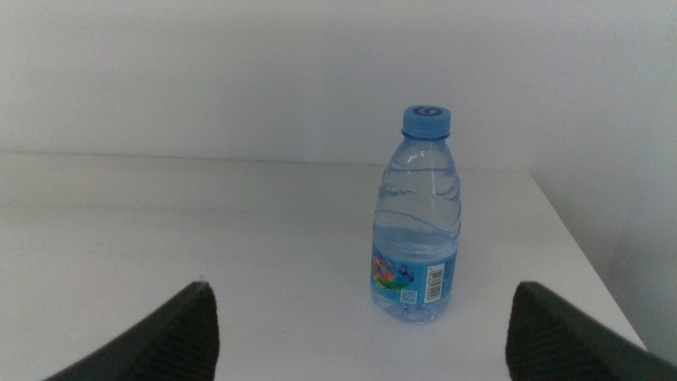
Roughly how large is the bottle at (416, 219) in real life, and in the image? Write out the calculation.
True size ~ 16.8 cm
Opposite edges: (412, 323), (421, 106)
Size in pixels = sqrt((421 - 412)**2 + (323 - 106)**2) = 217 px
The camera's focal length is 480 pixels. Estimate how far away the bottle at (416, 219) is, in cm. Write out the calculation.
Depth = focal length * true size / size in pixels = 480 * 16.8 / 217 = 37.2 cm
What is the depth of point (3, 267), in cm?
43.3
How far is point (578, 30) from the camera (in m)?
0.555
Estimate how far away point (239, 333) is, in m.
0.373
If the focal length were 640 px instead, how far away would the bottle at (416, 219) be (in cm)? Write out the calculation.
Depth = focal length * true size / size in pixels = 640 * 16.8 / 217 = 49.5 cm
